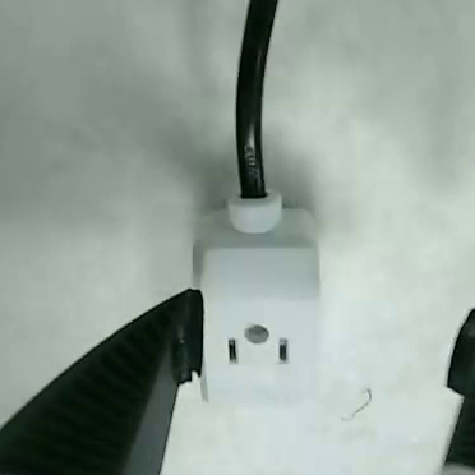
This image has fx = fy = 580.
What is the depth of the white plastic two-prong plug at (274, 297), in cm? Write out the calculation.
Physical size ≈ 2.6 cm
Endpoints: (203, 302), (319, 294)
Size in pixels = √((319 − 203)² + (302 − 294)²) = 116 px
Distance from the camera = focal length × physical size ÷ size in pixels = 580 × 2.6 ÷ 116 = 13.0 cm
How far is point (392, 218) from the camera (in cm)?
15.0
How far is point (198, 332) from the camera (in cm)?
12.7
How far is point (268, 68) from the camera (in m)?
0.133
